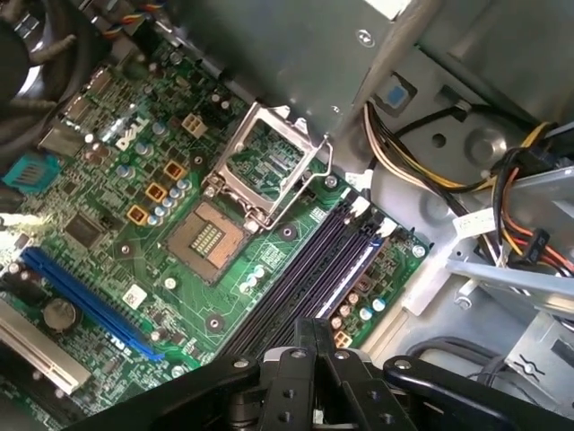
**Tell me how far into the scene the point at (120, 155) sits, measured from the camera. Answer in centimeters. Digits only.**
23.2

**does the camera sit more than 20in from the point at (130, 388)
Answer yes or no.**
no

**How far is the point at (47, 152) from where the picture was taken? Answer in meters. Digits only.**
0.221

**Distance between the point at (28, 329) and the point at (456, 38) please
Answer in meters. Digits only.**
0.324

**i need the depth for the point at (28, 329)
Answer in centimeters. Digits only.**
21.9

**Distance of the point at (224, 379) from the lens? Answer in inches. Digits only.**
3.8

